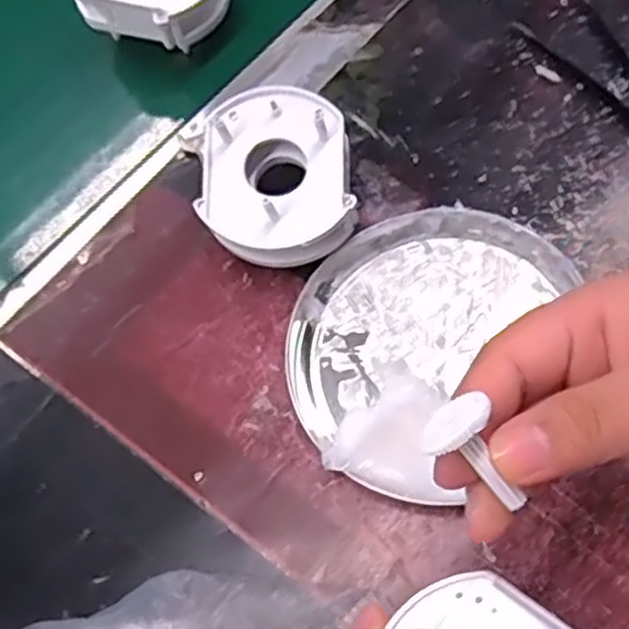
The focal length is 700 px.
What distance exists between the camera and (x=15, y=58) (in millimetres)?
783

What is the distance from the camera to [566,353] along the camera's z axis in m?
0.180

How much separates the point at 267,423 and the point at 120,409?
0.205ft

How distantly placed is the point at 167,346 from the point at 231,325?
28 mm

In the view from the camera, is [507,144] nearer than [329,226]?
No

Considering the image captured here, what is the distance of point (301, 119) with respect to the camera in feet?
1.066

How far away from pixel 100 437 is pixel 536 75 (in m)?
0.262

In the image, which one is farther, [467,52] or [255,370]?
[467,52]

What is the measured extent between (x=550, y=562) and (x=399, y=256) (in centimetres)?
15.0

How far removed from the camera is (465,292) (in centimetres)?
31.2

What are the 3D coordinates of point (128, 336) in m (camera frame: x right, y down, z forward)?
(-0.077, 0.013, 0.331)

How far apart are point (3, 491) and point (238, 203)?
15.3 cm

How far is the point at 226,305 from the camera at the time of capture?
1.087 feet

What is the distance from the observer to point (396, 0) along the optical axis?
0.393m

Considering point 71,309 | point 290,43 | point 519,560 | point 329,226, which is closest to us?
point 519,560

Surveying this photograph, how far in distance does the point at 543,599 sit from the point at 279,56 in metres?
0.289

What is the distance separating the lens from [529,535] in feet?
0.844

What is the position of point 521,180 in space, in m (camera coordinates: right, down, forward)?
(0.097, -0.061, 0.334)

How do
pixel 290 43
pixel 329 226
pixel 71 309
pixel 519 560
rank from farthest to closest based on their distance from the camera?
pixel 290 43, pixel 71 309, pixel 329 226, pixel 519 560

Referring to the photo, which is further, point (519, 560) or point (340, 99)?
point (340, 99)

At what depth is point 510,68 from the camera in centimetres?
36.3

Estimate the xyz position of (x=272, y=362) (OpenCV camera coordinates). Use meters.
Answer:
(-0.016, 0.022, 0.314)

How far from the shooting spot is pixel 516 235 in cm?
31.2
